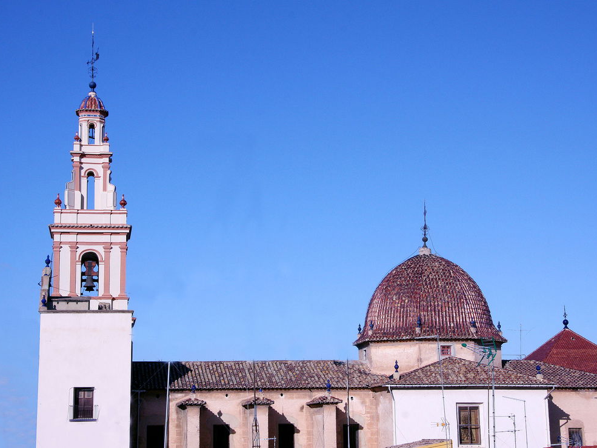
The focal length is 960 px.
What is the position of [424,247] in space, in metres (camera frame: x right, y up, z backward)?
(5.74, -1.05, -43.54)

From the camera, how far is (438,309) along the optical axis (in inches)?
1587

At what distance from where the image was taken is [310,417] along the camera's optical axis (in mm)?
38748

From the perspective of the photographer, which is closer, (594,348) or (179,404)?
(179,404)

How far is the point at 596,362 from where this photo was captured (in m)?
46.2

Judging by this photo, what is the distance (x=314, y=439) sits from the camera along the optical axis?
3825 centimetres

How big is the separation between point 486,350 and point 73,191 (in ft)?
59.0

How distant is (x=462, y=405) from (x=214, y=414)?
32.3ft

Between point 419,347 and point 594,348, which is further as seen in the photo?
point 594,348

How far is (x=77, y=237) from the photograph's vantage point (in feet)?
118

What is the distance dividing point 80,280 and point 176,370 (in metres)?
6.25

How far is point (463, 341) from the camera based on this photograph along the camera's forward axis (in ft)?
130

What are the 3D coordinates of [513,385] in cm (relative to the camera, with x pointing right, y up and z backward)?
(833, -626, -3699)

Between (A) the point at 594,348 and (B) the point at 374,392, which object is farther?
(A) the point at 594,348

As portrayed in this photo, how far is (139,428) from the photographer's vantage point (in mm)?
37280

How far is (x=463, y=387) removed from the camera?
121 ft

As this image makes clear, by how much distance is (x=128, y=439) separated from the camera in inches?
1348

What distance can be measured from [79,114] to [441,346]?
687 inches

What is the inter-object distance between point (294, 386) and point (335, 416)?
7.04 feet

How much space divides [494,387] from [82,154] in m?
18.2

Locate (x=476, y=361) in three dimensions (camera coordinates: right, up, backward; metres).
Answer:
(7.36, -5.68, -39.62)
